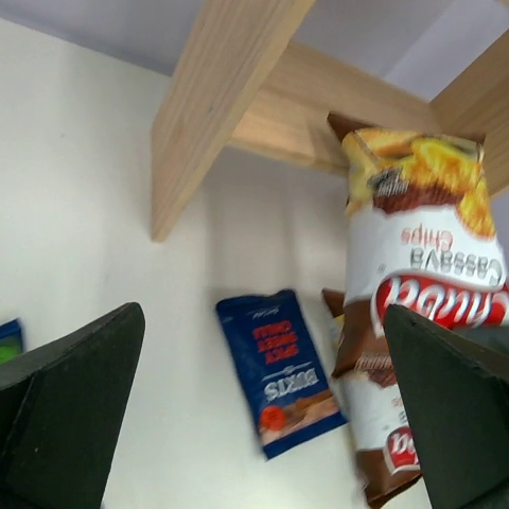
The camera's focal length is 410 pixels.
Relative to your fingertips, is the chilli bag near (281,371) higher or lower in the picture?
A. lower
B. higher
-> A
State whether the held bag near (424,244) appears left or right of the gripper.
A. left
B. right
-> B
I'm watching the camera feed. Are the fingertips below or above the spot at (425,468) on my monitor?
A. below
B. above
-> B
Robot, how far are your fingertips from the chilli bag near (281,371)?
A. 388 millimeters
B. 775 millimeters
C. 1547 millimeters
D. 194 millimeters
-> A
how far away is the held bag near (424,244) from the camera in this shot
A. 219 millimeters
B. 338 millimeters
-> B
